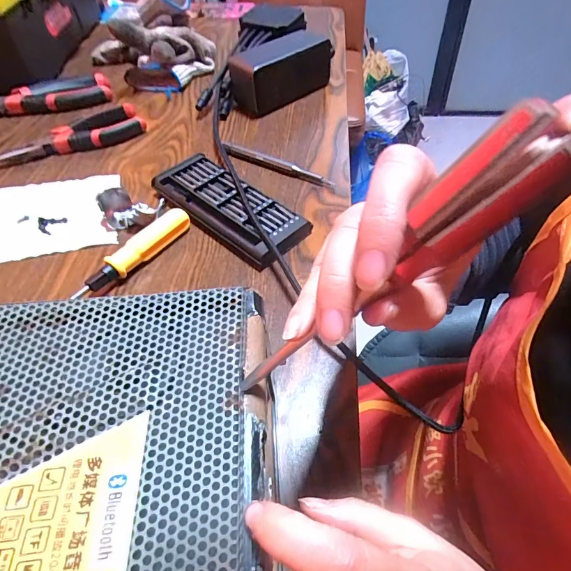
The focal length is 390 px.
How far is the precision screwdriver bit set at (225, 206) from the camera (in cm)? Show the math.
Edges: (174, 165), (288, 251)
True size across the view ≈ 13.4 cm
Size in pixels = √((288 - 174)² + (251 - 165)²) = 143 px
Depth = focal length · true size / size in pixels = 390 · 13.4 / 143 = 36.5 cm
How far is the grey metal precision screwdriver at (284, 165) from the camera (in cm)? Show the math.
Edges: (223, 146), (334, 185)
True size across the view ≈ 12.8 cm
Size in pixels = √((334 - 223)² + (185 - 146)²) = 118 px
Depth = focal length · true size / size in pixels = 390 · 12.8 / 118 = 42.3 cm
